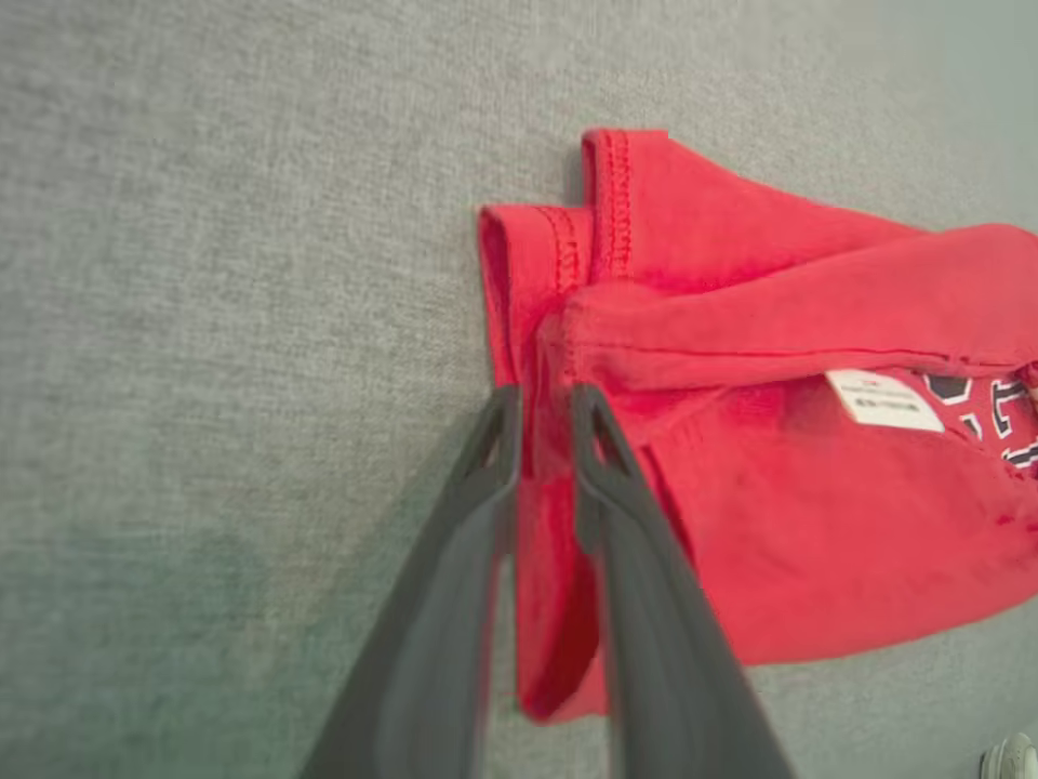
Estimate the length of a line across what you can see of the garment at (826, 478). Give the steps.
Actual span ~ 14.5 cm
Edges: (757, 184), (866, 648)
Span in pixels = sqrt((866 - 757)**2 + (648 - 184)**2) = 477 px
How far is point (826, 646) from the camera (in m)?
0.151
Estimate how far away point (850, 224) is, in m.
0.178
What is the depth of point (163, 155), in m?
0.091
